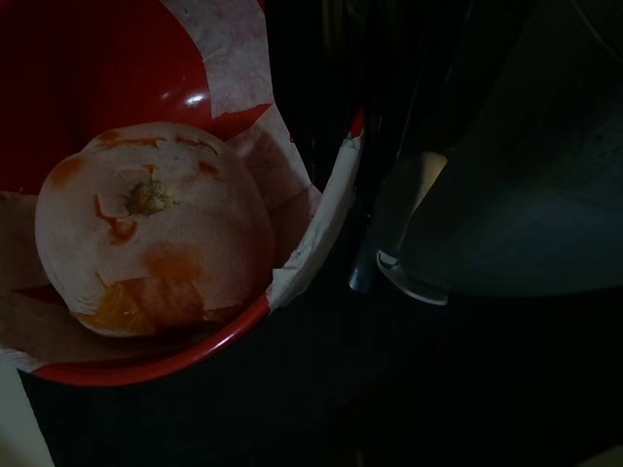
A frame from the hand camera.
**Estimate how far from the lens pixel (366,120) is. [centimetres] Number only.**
7.2

